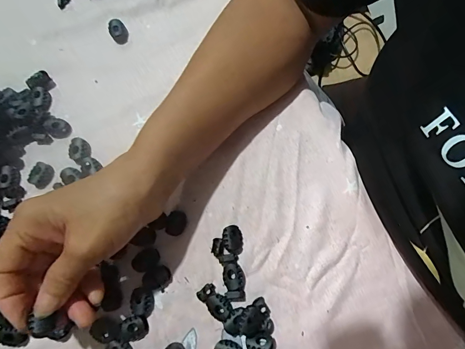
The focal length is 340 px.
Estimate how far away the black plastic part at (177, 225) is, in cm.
30.6
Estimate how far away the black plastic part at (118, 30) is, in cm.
36.6
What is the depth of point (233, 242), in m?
0.293
